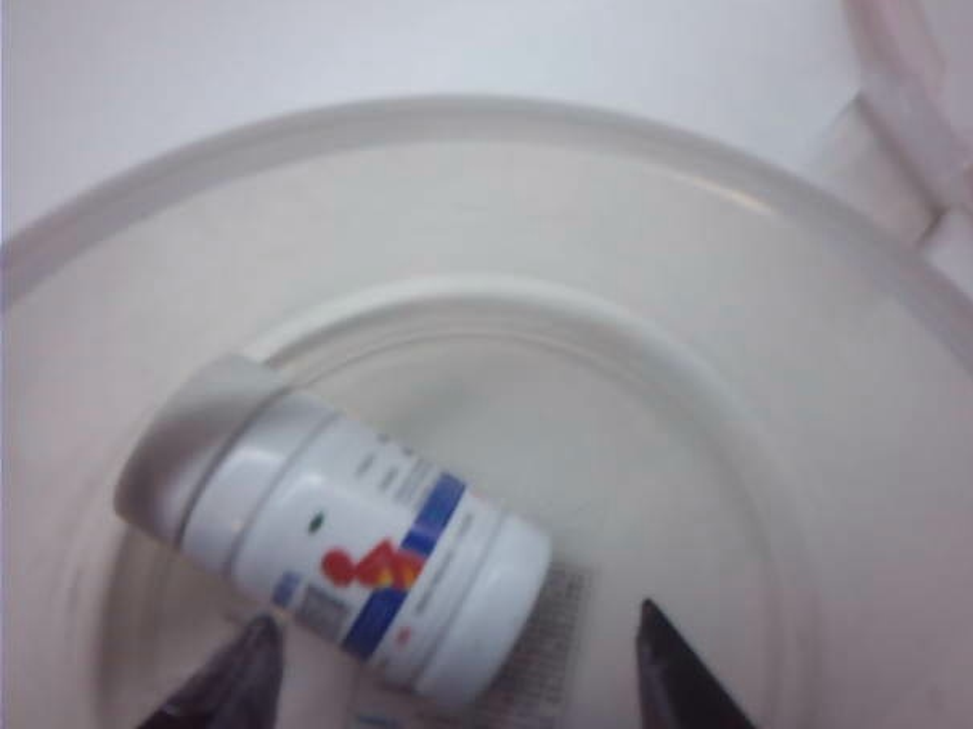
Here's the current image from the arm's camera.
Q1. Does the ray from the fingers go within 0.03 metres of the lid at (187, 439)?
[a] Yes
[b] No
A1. b

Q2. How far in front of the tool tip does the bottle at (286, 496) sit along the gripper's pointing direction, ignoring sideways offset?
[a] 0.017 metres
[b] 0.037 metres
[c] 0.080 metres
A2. a

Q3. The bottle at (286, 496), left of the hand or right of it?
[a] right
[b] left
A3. b

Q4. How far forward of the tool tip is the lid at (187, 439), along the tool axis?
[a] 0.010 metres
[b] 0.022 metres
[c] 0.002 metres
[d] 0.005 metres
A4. b

